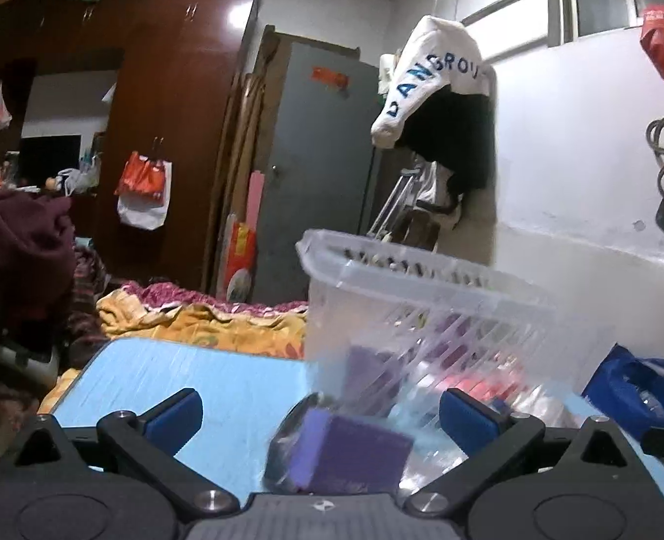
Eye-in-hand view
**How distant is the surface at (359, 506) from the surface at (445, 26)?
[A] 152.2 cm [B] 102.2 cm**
[A]

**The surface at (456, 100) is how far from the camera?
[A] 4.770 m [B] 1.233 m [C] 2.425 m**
[B]

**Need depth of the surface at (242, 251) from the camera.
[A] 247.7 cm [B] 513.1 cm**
[A]

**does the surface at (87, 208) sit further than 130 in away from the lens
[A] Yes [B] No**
[B]

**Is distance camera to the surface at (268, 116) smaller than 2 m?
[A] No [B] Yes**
[A]

